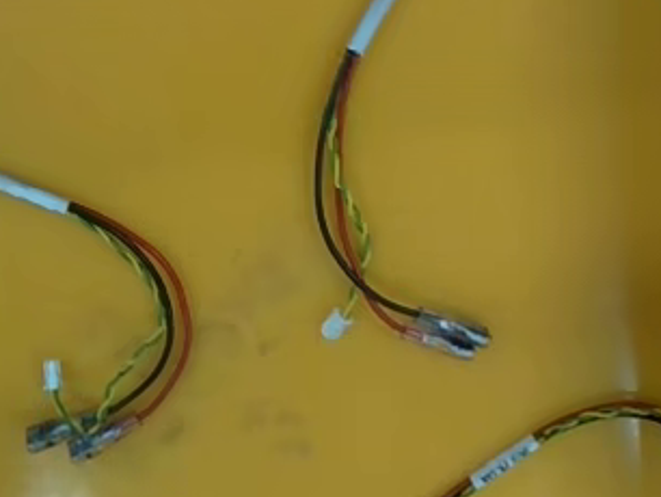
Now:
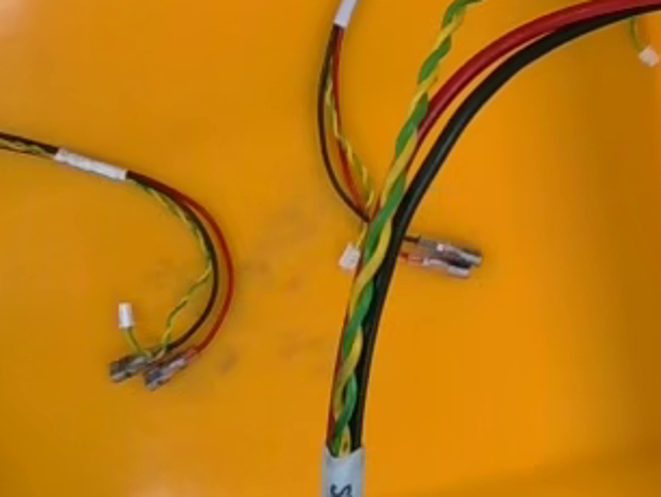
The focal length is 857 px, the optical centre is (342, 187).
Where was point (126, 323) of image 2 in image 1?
[52, 384]
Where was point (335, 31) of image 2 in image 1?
[349, 58]
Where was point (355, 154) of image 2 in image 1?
[356, 206]
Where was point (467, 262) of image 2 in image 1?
[472, 342]
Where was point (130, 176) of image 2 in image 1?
[73, 209]
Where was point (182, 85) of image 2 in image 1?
[149, 104]
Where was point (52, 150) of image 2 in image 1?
out of view
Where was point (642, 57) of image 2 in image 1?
out of view
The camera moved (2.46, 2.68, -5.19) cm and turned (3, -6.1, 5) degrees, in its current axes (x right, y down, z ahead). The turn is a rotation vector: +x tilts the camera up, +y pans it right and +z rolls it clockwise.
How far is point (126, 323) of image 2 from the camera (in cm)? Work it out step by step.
In image 1: (52, 384)
Lens distortion: small
Without the rotation = (52, 384) rotated by (-3, 6.1, -5) degrees = (167, 446)
Shift in y = 446 - 323 = 123 px
Pixels from centre = 446 - 187 = 259 px
Depth = (focal length * move down - pixels from centre * move ahead) / shift = (857 * 2.68 - 259 * (-5.19)) / 123 = (2296.76 - (-1344.21)) / 123 = 3640.97 / 123 = 29.6 cm
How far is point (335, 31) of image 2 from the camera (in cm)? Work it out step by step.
In image 1: (349, 58)
Lens distortion: small
Without the rotation = (349, 58) rotated by (-3, 6.1, -5) degrees = (431, 99)
Shift in x = 431 - 335 = 96 px
Pixels from centre = 431 - 342 = 89 px
Depth = (focal length * move right - pixels from centre * move ahead) / shift = (857 * 2.46 - 89 * (-5.19)) / 96 = (2108.22 - (-461.91)) / 96 = 2570.13 / 96 = 26.8 cm
